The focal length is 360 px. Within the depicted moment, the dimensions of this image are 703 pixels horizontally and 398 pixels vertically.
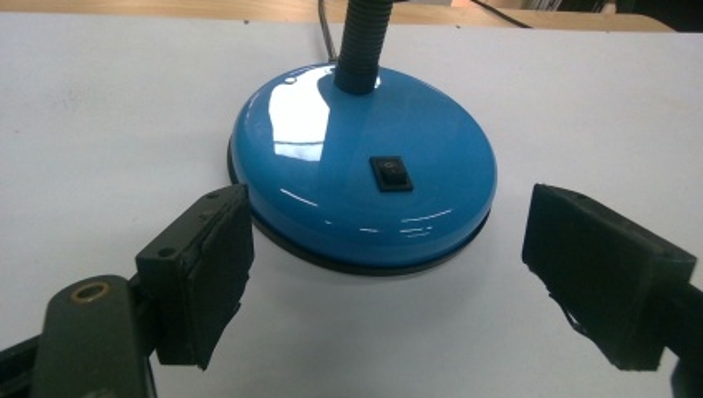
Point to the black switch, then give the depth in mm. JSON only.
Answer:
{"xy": [392, 174], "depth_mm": 161}

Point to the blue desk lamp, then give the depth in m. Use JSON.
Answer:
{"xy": [365, 194], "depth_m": 0.154}

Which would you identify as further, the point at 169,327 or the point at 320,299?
the point at 320,299

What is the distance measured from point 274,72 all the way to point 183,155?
99 mm

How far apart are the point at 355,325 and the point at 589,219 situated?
91 millimetres

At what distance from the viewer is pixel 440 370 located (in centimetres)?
13.4

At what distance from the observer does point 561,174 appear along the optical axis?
0.225m

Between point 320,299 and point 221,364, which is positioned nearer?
point 221,364

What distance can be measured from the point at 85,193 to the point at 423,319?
0.520 ft

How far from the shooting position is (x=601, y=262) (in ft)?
0.248

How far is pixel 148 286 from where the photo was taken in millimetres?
64

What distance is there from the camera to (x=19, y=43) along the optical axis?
0.227 m

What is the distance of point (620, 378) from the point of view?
5.61 inches

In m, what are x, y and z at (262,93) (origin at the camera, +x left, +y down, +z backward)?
(0.047, -0.055, -0.188)

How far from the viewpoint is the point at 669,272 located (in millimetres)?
64

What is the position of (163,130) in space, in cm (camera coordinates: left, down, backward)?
(10.3, -3.8, -19.6)

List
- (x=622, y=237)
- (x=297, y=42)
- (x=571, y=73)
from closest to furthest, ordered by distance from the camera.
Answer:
(x=622, y=237) → (x=297, y=42) → (x=571, y=73)

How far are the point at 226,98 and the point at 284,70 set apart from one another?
0.171 feet

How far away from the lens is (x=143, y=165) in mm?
177
